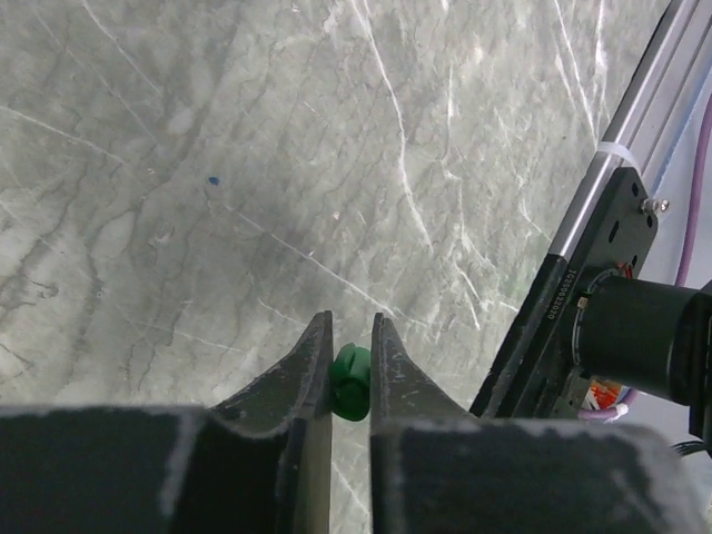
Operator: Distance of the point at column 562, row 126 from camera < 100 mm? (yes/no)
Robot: No.
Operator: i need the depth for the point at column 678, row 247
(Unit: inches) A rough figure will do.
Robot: I'd estimate 15 in.
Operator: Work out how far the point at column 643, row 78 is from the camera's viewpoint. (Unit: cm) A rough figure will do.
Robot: Somewhere near 31 cm.
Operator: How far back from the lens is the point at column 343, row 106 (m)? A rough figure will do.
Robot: 0.18 m.
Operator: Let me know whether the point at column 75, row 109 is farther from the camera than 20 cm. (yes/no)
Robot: No.
